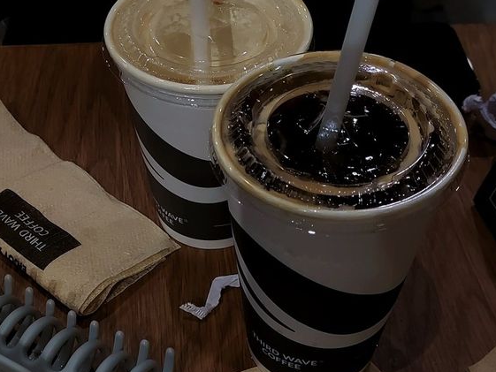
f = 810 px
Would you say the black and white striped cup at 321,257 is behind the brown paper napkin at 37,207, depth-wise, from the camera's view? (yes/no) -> no
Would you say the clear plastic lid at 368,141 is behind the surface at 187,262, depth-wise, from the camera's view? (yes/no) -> no
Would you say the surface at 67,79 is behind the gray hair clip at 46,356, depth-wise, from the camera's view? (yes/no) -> yes
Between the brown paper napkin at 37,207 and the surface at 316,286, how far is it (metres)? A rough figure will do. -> 0.17 metres
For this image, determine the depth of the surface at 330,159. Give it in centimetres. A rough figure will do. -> 28 centimetres
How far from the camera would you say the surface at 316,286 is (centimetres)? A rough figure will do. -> 28 centimetres
